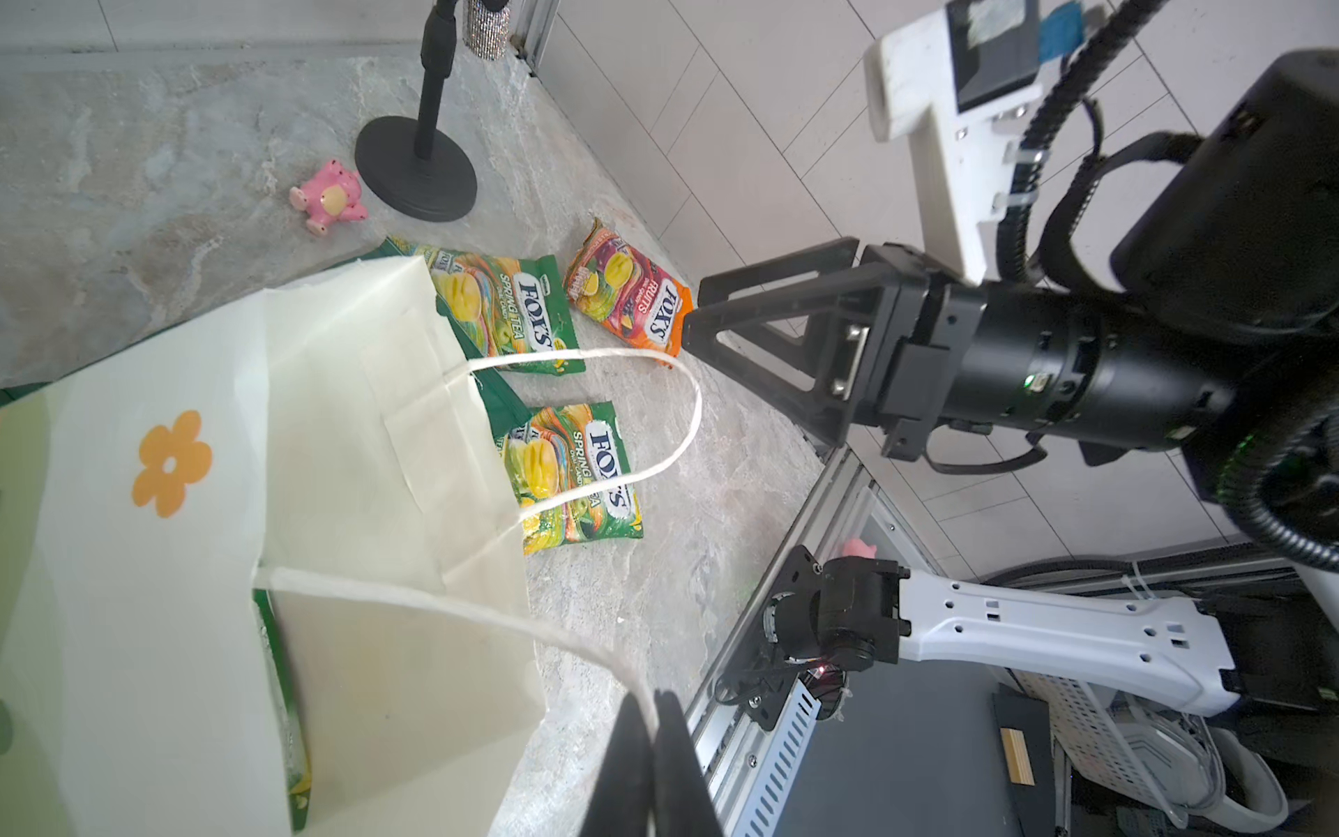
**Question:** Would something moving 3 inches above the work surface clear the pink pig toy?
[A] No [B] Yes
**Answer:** B

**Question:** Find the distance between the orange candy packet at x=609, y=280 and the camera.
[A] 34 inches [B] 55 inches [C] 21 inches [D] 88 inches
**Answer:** C

